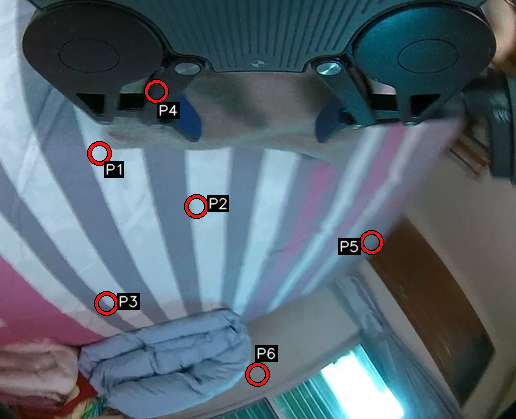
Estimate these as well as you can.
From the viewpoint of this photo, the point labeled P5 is 1.013 m away.
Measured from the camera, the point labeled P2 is 0.315 m away.
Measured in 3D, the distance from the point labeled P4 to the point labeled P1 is 0.181 m.
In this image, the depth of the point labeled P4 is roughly 0.066 m.
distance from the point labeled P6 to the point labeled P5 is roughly 1.005 m
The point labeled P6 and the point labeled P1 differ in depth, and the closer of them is the point labeled P1.
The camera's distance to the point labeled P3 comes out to 0.367 m.
